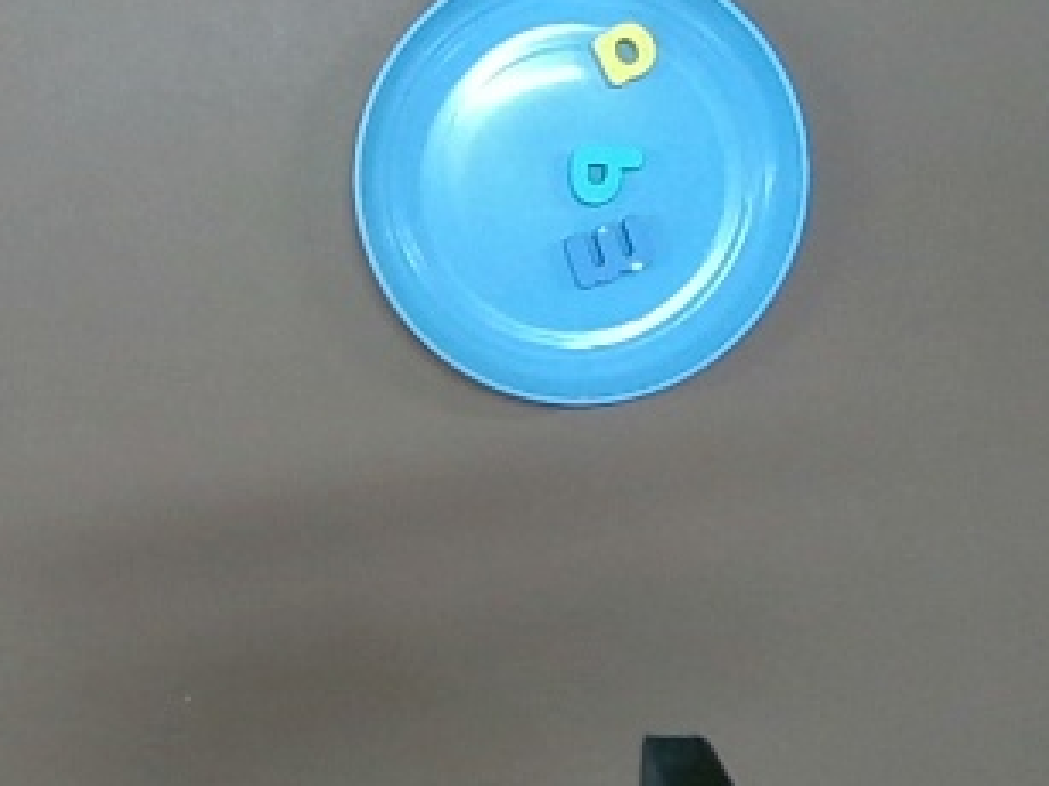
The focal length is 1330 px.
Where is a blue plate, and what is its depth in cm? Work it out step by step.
Pixel: (582, 227)
Opposite edges: (357, 177), (808, 177)
Span in the image = 808 − 357 = 451 px
Real span ≈ 19.5 cm
Depth = focal length × real span ÷ span in the image = 1330 × 19.5 ÷ 451 = 57.5 cm
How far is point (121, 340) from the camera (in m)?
0.600
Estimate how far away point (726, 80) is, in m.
0.577
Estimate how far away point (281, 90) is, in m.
0.593
